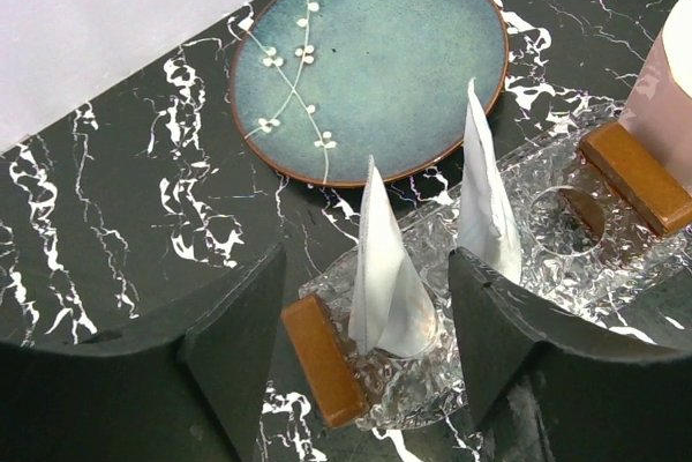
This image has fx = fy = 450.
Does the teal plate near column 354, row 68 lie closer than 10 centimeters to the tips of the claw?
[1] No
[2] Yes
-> [1]
